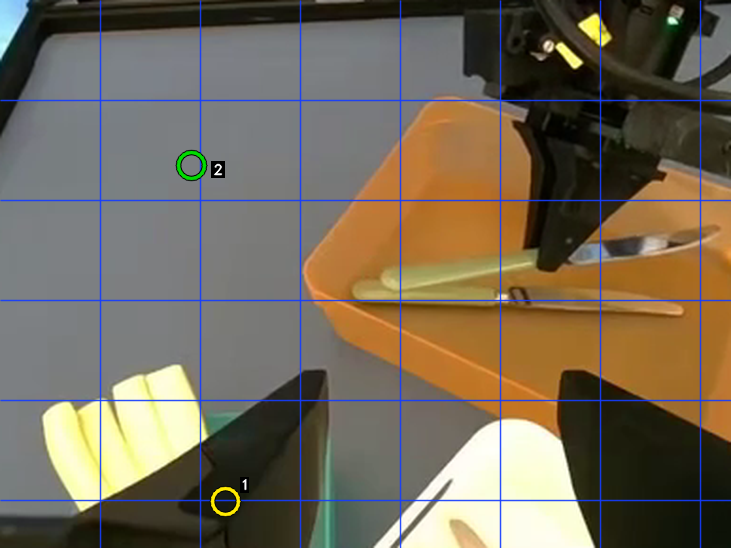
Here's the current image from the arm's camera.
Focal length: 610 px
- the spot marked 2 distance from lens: 20 inches
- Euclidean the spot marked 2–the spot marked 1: 19 inches
